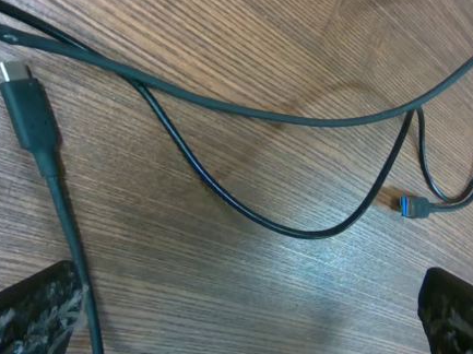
Query: A scan reads the image's pixels row by row starting from the top. Which does it reach first, the small blue-tipped plug at (406, 203) or the larger dark plug at (25, 103)?
Result: The larger dark plug.
Query: If this photo were mirrored left-to-right, would the small blue-tipped plug at (406, 203) then appear to the left of the larger dark plug at (25, 103)?
Result: Yes.
Query: Would the small blue-tipped plug at (406, 203) need a longer hook than the larger dark plug at (25, 103) to pull it in to the camera?
Result: Yes.
Query: Suppose the small blue-tipped plug at (406, 203) gets towed away from the larger dark plug at (25, 103). Which side of the small blue-tipped plug at (406, 203) is at the front, right or left?
Result: Right.
